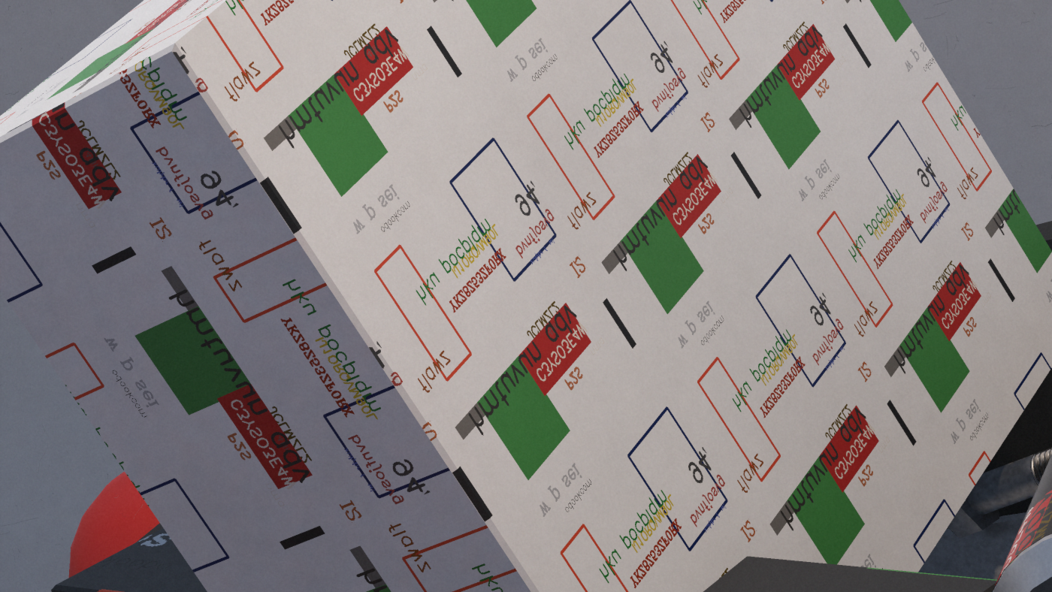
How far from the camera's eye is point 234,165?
22.16 inches

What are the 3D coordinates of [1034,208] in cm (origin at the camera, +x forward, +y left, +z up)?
(106.8, -15.2, 2.6)

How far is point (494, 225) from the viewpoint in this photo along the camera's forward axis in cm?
60.2

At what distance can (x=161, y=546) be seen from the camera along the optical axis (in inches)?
27.38

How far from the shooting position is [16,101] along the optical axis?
4.315 feet

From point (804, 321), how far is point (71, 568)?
34.5 cm

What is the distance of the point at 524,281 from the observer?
1.977ft

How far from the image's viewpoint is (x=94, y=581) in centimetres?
68.3

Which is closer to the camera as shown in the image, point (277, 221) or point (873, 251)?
point (277, 221)

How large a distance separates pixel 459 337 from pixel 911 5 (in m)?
0.501

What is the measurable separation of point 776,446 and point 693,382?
0.076 feet

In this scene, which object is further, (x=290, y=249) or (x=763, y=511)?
(x=763, y=511)

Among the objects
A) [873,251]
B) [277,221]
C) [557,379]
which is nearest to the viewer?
[277,221]

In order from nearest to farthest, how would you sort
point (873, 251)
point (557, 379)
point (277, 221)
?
point (277, 221)
point (557, 379)
point (873, 251)

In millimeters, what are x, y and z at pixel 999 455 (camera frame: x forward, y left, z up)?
(781, -104, -35)

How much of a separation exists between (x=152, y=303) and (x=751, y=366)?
118 mm

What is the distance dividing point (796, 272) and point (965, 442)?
53 mm

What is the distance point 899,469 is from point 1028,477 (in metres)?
0.040

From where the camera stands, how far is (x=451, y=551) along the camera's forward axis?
583 millimetres

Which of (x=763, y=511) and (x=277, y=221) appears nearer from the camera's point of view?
(x=277, y=221)

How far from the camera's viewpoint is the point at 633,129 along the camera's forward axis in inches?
25.19

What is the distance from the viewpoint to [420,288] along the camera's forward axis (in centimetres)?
58.2

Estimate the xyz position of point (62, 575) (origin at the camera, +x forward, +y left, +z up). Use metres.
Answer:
(1.425, 0.185, -0.112)
